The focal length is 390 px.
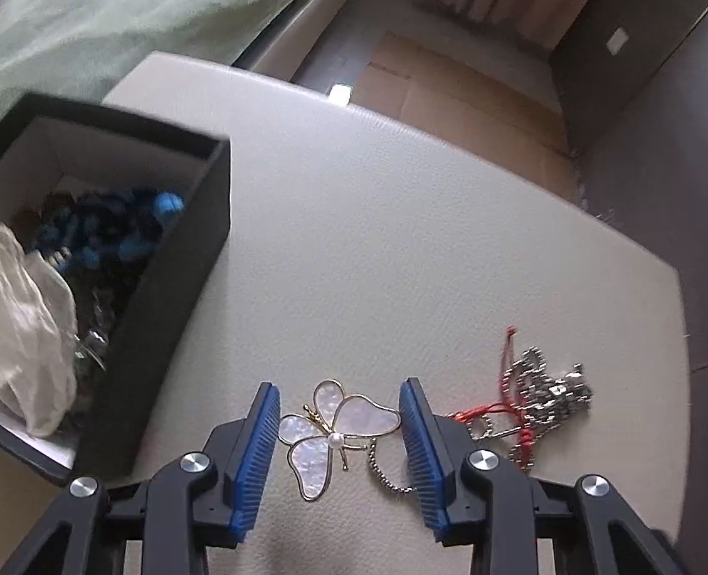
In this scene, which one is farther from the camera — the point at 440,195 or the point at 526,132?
the point at 526,132

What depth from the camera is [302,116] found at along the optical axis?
0.675ft

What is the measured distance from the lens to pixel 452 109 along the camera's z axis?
95.6 centimetres

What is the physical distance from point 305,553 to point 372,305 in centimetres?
10.9

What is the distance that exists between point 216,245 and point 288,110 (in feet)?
0.342

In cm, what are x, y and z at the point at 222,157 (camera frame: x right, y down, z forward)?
(-4.2, -4.2, 11.4)

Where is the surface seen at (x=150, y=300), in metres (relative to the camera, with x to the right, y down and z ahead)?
(-0.057, 0.004, 0.097)

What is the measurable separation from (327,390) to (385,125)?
0.520ft

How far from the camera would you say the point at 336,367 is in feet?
0.510

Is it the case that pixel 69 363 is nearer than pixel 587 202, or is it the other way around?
pixel 69 363

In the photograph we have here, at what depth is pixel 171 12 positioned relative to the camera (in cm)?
23.5

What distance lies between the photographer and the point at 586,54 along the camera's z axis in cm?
99.8

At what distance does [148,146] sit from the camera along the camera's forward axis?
4.71 inches

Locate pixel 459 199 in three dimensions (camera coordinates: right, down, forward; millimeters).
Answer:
(60, -50, 209)

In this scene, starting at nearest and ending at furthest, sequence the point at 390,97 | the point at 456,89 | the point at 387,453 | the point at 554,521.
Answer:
the point at 554,521 → the point at 387,453 → the point at 390,97 → the point at 456,89

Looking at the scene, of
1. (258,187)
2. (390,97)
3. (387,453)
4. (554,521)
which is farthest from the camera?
(390,97)

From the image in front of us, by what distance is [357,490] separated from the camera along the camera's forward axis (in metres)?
0.137

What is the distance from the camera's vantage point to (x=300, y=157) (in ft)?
0.635

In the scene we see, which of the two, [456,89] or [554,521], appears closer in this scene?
[554,521]

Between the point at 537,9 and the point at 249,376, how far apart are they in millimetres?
1630

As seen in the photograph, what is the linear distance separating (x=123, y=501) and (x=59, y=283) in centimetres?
7.2

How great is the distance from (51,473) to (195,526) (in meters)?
0.044

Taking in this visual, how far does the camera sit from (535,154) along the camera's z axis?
97.3 centimetres
